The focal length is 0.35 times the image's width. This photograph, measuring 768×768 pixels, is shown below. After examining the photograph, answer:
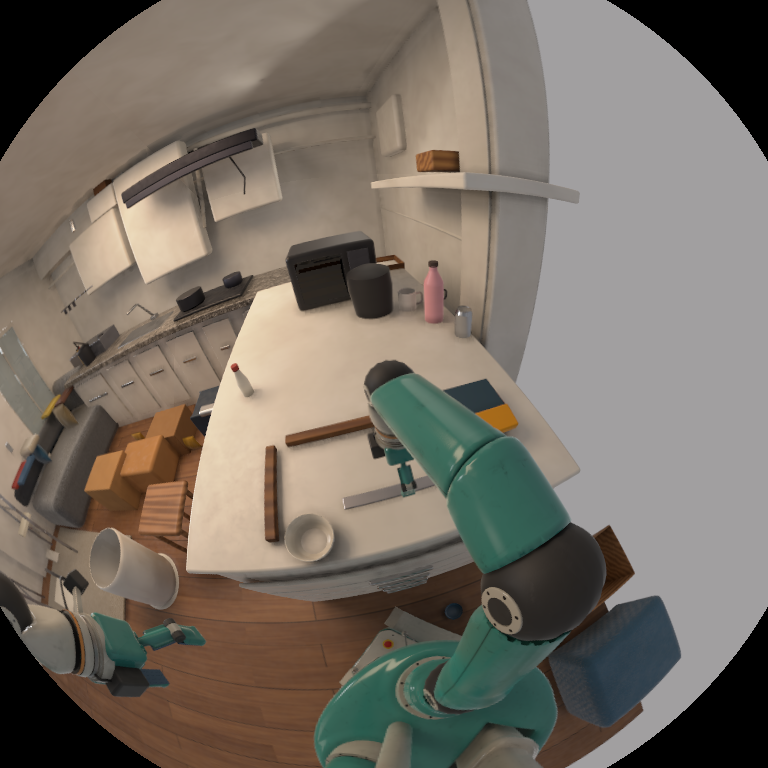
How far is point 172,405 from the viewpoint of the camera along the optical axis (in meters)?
2.247

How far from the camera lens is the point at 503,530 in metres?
0.137

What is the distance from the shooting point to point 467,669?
13.5 cm

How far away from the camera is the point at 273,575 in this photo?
547 millimetres

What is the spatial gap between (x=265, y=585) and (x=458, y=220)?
173.6 centimetres

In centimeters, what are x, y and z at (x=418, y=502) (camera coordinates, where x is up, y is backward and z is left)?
(-26.2, -54.9, -7.6)

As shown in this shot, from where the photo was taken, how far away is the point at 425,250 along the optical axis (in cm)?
179.4

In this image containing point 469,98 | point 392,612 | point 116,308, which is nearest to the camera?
point 469,98

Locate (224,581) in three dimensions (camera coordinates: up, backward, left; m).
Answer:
(-1.196, -1.103, 0.966)

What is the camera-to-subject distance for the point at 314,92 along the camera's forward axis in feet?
4.488

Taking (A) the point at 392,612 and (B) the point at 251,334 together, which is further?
(B) the point at 251,334

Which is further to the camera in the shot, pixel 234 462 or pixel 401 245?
pixel 401 245

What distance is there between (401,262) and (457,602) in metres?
2.066

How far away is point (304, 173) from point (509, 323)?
2652 mm

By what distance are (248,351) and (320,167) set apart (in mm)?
2392

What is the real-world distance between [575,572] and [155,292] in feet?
13.132

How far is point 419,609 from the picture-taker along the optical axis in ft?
3.278

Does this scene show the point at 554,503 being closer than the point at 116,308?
Yes

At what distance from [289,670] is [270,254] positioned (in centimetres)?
361.1

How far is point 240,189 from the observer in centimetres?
176.8

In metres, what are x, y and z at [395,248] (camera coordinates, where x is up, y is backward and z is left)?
(1.405, -2.533, -0.119)

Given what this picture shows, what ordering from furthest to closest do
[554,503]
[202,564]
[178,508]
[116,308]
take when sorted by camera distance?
[116,308] → [178,508] → [202,564] → [554,503]

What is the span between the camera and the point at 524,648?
9.8cm
